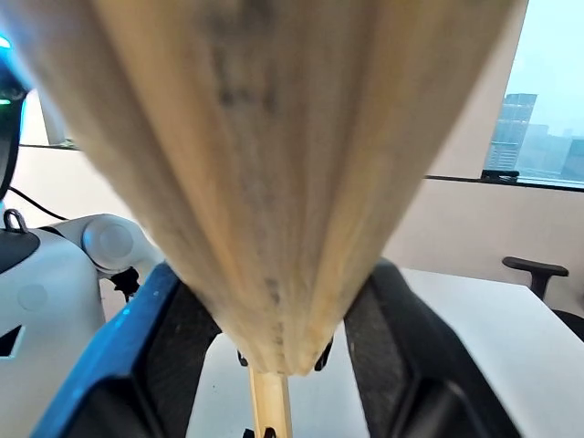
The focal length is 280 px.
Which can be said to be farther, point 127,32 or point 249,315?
point 249,315

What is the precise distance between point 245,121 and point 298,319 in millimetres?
52

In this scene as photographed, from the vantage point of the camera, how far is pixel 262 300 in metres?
0.065

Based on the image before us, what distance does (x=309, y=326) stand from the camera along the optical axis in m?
0.076

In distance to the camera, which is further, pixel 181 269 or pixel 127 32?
pixel 181 269

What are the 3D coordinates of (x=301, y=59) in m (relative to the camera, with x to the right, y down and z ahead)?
(0.002, -0.022, 0.035)

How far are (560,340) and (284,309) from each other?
0.828 metres

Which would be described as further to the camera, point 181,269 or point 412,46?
point 181,269

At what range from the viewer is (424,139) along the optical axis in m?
0.043

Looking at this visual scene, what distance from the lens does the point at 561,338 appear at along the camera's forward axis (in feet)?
1.983

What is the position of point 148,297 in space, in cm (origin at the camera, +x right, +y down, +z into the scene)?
(-3.1, 1.4, 6.4)

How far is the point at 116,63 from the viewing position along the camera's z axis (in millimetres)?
35

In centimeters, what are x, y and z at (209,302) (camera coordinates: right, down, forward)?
(-1.9, 1.7, 7.1)

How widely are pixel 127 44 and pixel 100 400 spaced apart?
58mm

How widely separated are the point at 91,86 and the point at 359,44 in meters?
0.035

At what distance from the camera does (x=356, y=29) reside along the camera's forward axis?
33 mm

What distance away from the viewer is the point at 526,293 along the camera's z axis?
30.14 inches

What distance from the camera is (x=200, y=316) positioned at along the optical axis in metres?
0.075

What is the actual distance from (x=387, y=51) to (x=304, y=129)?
0.045 feet

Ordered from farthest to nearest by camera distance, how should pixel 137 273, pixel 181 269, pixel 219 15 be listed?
pixel 137 273, pixel 181 269, pixel 219 15

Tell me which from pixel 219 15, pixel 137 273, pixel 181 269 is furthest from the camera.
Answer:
pixel 137 273

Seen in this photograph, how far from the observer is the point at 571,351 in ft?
1.854
